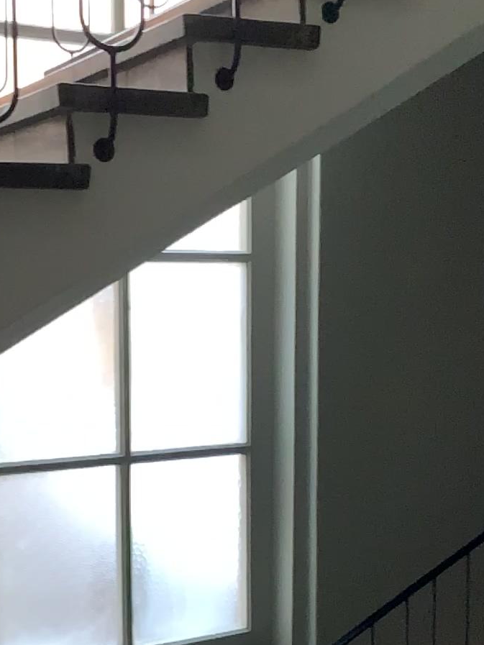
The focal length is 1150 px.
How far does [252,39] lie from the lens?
266cm

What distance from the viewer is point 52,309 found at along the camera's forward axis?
2.46 meters

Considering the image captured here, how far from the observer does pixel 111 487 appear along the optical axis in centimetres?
476

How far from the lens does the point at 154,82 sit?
252 cm

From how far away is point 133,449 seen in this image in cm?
480

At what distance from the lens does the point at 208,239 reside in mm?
4983

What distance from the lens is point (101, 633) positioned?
4.77 meters

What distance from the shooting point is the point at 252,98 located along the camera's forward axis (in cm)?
266

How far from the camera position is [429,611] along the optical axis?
4970mm
